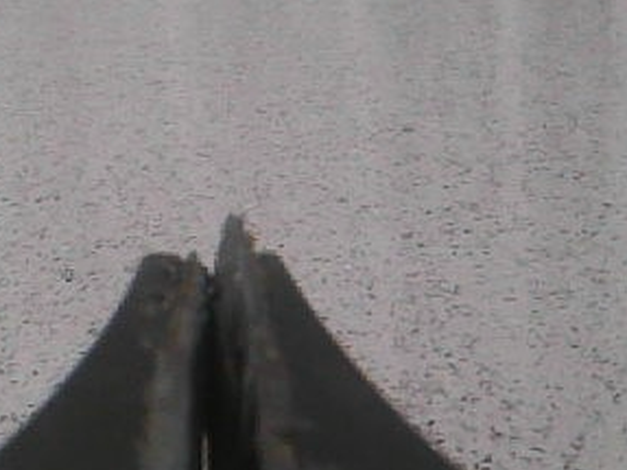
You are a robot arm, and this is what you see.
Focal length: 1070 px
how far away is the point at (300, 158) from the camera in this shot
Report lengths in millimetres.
The point at (300, 158) sits about 414 millimetres away.

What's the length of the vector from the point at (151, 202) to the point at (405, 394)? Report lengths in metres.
0.142 metres or so.

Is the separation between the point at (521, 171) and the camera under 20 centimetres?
No

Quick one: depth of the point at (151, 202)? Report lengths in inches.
I'd estimate 15.2 inches.

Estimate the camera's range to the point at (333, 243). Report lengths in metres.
It's 0.351 metres away.

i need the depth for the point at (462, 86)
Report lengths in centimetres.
Maybe 47.2 centimetres.

